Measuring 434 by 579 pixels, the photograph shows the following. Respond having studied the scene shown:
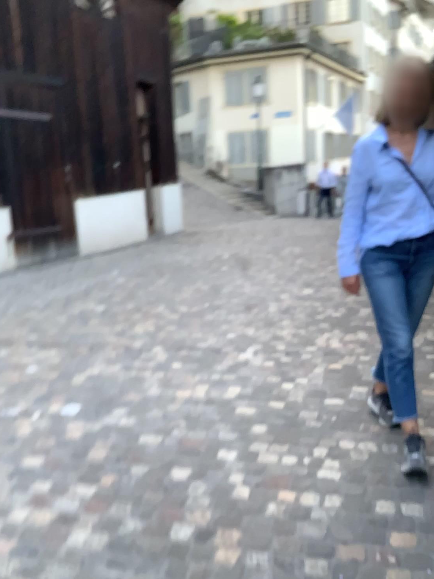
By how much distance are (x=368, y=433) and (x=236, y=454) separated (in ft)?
2.08

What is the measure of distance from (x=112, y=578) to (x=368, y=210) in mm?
1757

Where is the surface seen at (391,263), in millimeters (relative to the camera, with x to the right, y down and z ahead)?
(751, -112, 2743)

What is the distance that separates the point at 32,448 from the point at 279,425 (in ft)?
3.95

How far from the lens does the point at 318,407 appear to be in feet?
10.9

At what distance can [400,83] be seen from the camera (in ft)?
8.48

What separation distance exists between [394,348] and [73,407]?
178 cm

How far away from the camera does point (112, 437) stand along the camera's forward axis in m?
3.10

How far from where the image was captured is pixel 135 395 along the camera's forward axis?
11.9 feet

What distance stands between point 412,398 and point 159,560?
1.37 metres

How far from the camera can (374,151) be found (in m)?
2.74

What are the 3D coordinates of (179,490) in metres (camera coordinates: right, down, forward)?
(-0.15, 0.82, 2.56)

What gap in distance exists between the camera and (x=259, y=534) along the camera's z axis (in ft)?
7.31

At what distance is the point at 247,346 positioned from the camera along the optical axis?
4.47 meters

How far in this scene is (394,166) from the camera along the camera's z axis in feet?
8.85

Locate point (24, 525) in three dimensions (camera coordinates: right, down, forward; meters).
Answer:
(-0.73, 0.89, 2.36)

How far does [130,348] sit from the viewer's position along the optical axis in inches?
179
